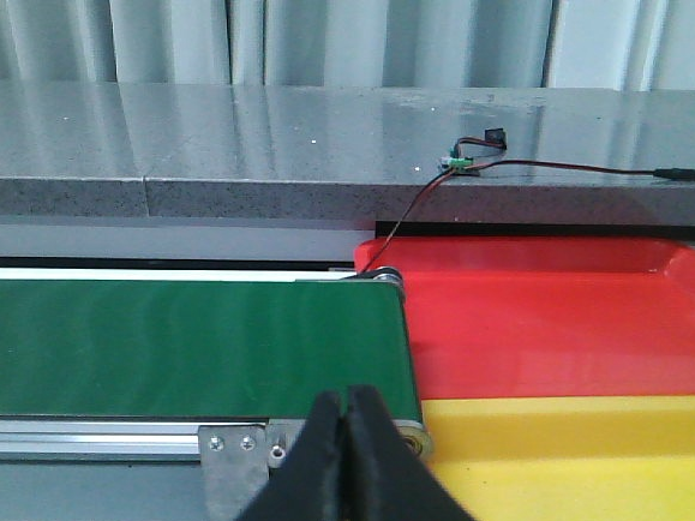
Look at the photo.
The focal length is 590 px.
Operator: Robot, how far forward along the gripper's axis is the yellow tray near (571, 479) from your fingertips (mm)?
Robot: 185 mm
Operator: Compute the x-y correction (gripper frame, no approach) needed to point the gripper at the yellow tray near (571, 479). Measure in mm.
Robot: Right 130 mm, then down 162 mm
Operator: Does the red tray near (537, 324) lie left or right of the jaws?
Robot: Right
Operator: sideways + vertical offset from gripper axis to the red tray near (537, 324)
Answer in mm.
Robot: Right 161 mm, then down 147 mm
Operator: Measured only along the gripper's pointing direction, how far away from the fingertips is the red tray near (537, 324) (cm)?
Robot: 36.2 cm
